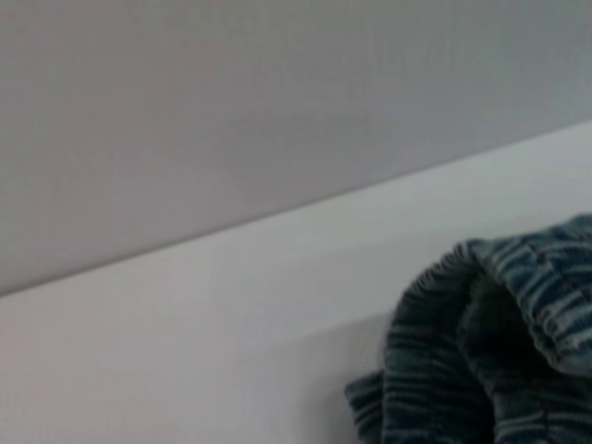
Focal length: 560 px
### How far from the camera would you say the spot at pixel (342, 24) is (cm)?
26.2

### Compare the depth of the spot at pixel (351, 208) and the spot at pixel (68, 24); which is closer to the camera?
spot at pixel (68, 24)

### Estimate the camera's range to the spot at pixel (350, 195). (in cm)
34.8

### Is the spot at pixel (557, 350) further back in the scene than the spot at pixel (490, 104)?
no

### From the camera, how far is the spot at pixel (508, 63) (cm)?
30.3

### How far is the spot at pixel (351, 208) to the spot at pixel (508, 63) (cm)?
11.6

